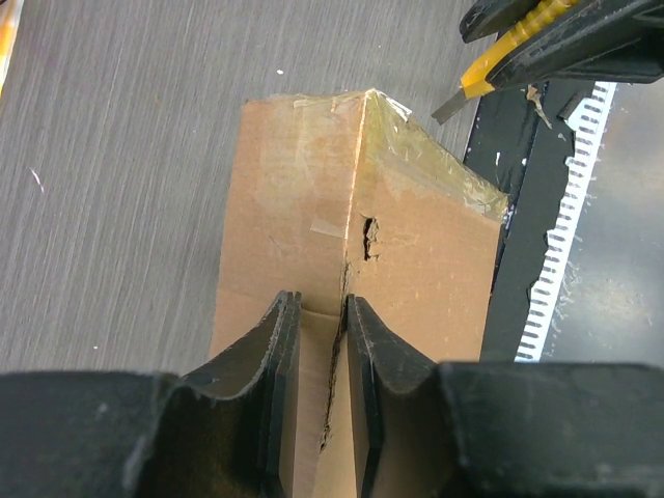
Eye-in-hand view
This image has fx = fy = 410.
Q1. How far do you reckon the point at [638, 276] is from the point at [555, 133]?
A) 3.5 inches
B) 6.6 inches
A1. B

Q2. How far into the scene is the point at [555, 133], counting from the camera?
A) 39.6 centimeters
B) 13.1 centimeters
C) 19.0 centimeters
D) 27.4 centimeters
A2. A

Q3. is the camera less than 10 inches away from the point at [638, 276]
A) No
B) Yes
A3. A

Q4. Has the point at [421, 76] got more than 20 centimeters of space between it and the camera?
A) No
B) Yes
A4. B

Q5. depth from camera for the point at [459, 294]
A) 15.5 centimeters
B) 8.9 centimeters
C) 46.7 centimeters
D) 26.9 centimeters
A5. D

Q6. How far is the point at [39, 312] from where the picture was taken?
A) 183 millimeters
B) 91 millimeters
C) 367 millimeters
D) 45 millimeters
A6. C

